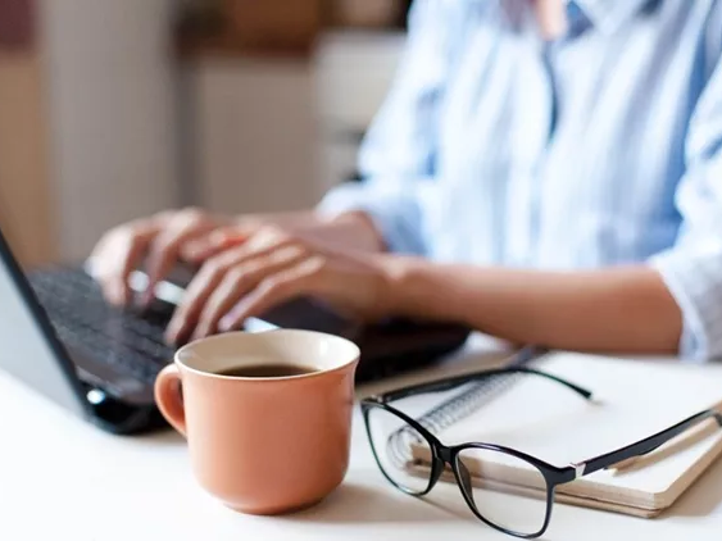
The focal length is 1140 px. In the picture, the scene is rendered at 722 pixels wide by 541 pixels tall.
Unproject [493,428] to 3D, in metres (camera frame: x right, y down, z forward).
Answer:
(0.08, 0.09, 0.68)

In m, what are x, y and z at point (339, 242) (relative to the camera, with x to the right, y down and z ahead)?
(-0.02, -0.03, 1.16)

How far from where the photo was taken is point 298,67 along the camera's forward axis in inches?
111

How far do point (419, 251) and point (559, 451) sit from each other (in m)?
0.63

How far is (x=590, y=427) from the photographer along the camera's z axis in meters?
0.68

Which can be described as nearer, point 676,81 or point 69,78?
point 676,81

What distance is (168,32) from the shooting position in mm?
2994

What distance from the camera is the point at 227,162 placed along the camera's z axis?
303cm

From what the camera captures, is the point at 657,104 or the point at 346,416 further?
the point at 657,104

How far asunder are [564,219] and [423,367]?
0.28 meters

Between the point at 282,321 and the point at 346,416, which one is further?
the point at 282,321

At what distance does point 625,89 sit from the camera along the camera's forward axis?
104 centimetres

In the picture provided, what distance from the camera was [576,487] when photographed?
0.60 m

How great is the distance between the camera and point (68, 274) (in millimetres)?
1077

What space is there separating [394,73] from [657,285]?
1.68 m

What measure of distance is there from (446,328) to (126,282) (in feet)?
0.90

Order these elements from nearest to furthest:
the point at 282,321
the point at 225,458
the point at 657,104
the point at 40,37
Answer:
the point at 225,458 → the point at 282,321 → the point at 657,104 → the point at 40,37

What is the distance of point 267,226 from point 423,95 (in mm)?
329

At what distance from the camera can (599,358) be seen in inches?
33.5

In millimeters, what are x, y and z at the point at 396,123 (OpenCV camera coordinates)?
(40, -164, 1281)

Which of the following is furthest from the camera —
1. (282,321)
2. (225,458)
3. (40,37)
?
(40,37)

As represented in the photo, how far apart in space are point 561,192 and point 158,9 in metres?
2.10

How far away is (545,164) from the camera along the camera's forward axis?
3.60ft
